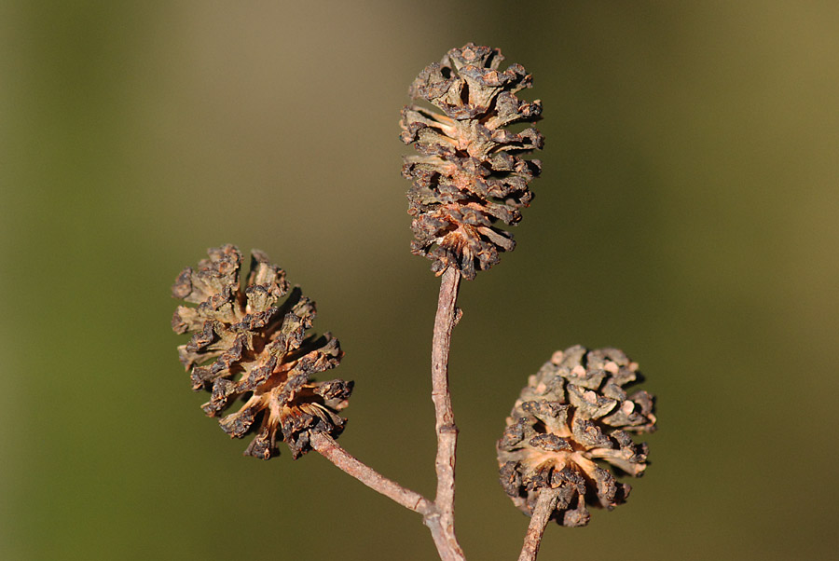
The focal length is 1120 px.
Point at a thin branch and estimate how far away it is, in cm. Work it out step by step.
Position in the image: (446, 404)
Edges: (446, 270), (457, 558)
Size in pixels = sqrt((457 - 446)^2 + (558 - 270)^2) = 288 px
True size ≈ 2.1 cm
Depth = focal length * true size / size in pixels = 1120 * 2.1 / 288 = 8.2 cm
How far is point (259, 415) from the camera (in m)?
0.082
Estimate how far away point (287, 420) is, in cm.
8.1
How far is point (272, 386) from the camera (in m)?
0.083
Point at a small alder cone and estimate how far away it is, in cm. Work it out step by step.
Position in the image: (469, 158)
Edges: (461, 274), (476, 47)
Size in pixels = sqrt((476 - 461)^2 + (274 - 47)^2) = 227 px
True size ≈ 1.7 cm
Depth = focal length * true size / size in pixels = 1120 * 1.7 / 227 = 8.4 cm
